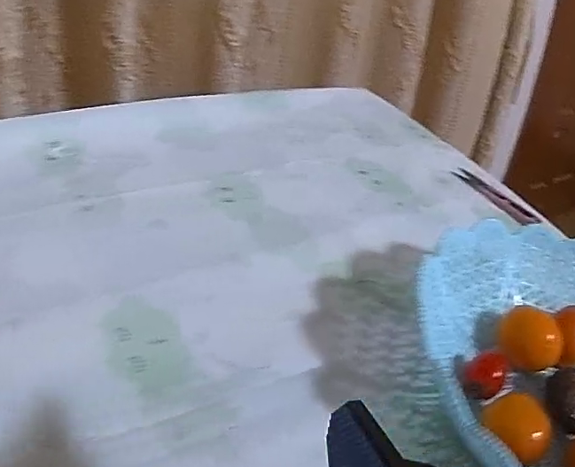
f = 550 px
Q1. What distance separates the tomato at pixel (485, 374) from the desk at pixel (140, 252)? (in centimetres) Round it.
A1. 22

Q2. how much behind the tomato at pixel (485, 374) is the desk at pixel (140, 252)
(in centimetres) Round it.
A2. 6

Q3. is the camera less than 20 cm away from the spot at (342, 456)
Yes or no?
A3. yes

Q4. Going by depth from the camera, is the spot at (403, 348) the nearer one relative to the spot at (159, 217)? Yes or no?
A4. yes

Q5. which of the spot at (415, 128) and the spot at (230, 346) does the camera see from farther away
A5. spot at (415, 128)

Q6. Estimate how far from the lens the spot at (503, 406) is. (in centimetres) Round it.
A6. 25

